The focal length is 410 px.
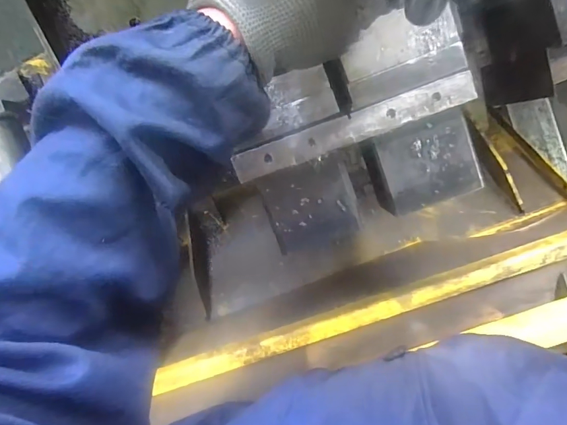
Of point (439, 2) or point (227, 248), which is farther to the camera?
point (227, 248)

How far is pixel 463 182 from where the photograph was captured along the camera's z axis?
40.3cm

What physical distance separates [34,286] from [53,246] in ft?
0.067

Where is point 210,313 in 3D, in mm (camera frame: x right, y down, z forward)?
(-131, 182, 731)

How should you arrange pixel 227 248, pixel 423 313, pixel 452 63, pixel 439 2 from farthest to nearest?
pixel 227 248
pixel 423 313
pixel 452 63
pixel 439 2

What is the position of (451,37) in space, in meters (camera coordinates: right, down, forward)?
(0.156, -0.163, 0.372)

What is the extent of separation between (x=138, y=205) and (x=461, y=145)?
0.317m

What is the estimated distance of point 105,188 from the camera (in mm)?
210

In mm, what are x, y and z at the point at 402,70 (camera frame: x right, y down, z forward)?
(112, -133, 379)

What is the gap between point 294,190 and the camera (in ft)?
1.362

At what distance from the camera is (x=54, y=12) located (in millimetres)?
703

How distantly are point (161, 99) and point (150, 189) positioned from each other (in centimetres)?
4.6

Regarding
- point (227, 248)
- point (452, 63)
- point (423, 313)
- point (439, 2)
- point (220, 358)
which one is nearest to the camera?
point (439, 2)

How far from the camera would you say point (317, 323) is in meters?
0.498

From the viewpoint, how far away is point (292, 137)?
15.53 inches

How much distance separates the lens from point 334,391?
257 mm

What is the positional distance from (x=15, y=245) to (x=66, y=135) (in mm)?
60

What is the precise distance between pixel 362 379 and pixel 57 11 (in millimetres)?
770

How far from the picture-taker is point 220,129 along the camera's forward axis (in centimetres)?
21.9

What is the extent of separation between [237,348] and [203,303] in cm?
25.1

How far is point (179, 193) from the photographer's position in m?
0.230

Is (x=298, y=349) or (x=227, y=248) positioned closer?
(x=298, y=349)

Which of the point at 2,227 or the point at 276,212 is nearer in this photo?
the point at 2,227
